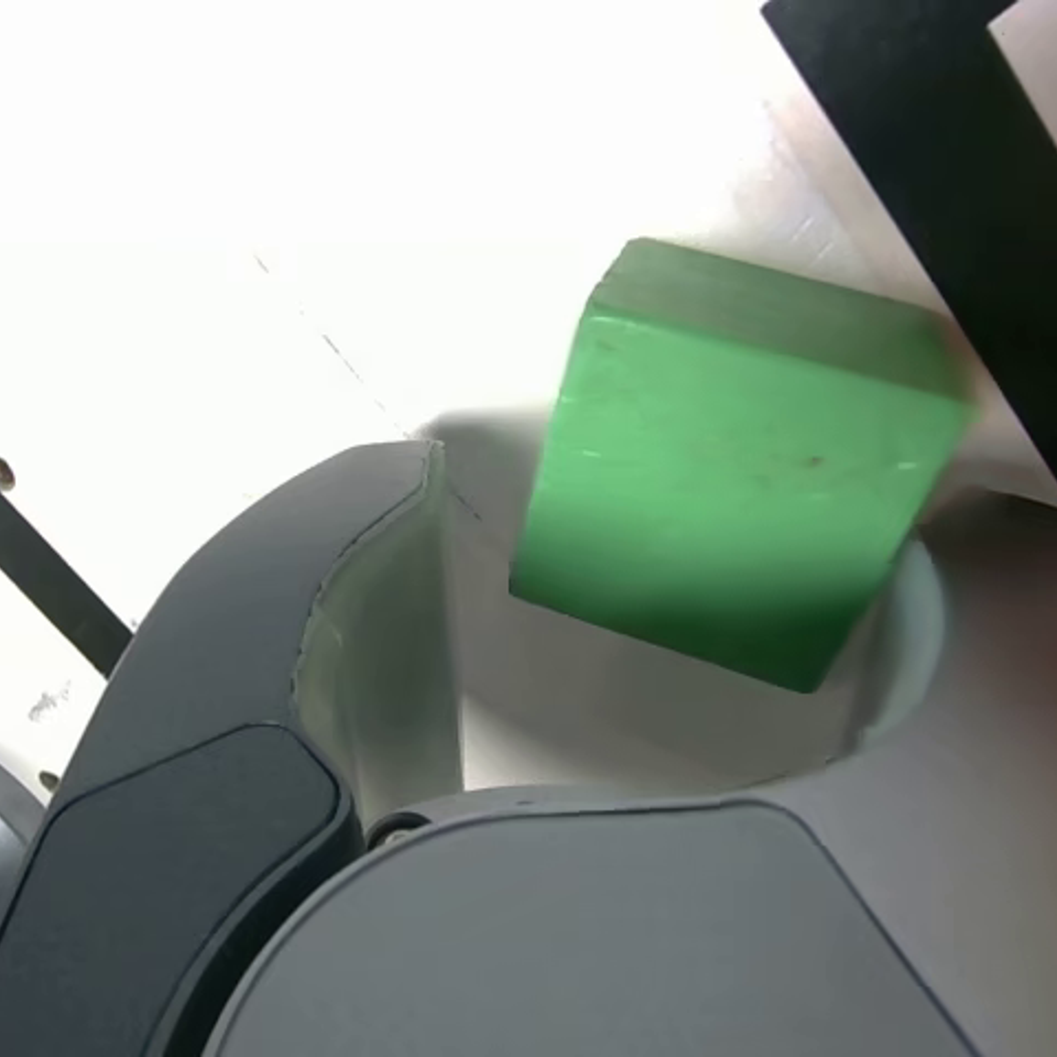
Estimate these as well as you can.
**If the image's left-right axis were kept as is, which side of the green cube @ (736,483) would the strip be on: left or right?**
left

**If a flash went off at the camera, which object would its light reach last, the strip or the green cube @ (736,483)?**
the strip

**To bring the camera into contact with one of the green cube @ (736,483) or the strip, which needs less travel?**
the green cube

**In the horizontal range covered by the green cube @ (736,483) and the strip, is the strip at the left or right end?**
left

